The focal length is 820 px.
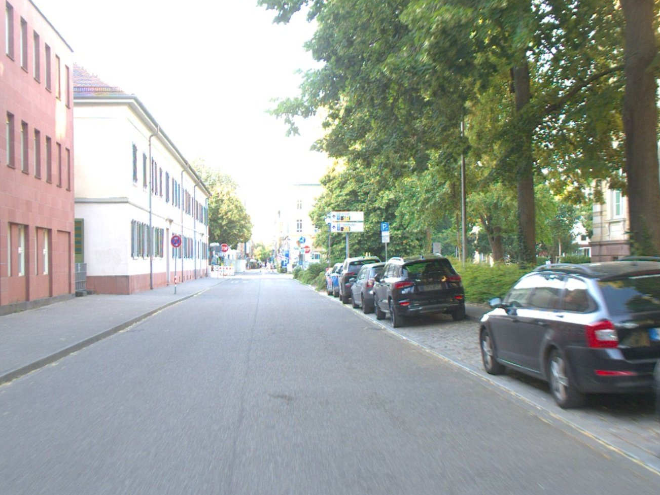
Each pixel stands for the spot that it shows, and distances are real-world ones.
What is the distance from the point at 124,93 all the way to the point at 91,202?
191 inches

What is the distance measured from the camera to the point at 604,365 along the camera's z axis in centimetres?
804

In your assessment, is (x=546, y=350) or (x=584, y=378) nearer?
(x=584, y=378)

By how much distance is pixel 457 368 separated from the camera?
12.1 m

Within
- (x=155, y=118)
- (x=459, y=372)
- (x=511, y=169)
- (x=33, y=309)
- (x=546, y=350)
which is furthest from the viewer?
(x=155, y=118)

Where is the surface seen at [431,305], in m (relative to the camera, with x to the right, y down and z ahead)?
(2.42, 1.31, 19.58)

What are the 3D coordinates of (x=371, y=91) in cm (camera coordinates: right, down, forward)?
(89, -320, 1770)

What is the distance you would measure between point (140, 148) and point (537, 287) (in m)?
32.7

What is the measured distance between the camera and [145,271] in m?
41.1

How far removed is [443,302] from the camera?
1961cm

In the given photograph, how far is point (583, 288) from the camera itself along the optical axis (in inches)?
341

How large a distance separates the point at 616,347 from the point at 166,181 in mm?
44089

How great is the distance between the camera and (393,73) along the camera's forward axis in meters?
12.9

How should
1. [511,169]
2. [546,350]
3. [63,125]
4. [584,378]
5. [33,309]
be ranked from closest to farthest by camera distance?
[584,378] → [546,350] → [511,169] → [33,309] → [63,125]

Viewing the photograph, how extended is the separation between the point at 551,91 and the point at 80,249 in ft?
69.9

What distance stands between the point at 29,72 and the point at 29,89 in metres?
0.51

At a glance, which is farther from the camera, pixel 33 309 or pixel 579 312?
pixel 33 309

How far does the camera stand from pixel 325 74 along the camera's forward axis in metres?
17.7

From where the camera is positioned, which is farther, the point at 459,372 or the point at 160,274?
the point at 160,274

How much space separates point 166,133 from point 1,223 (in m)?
24.2

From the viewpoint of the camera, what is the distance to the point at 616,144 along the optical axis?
68.5ft

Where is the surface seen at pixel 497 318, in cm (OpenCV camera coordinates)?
(228, 92, 1117)

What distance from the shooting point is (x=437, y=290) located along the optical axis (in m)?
19.7
